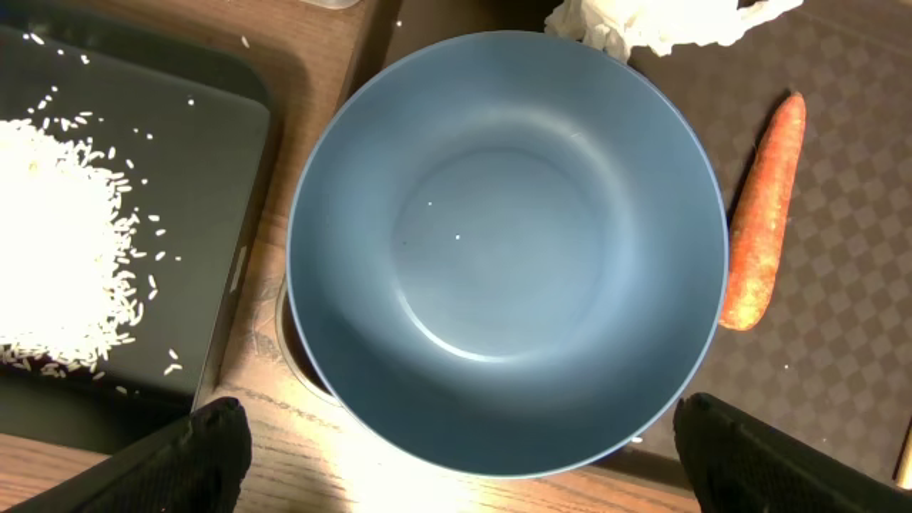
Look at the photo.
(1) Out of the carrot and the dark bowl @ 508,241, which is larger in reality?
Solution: the dark bowl
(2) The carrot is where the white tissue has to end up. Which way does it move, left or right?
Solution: right
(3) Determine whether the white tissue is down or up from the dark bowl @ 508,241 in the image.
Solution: up
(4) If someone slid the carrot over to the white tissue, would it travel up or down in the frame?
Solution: up
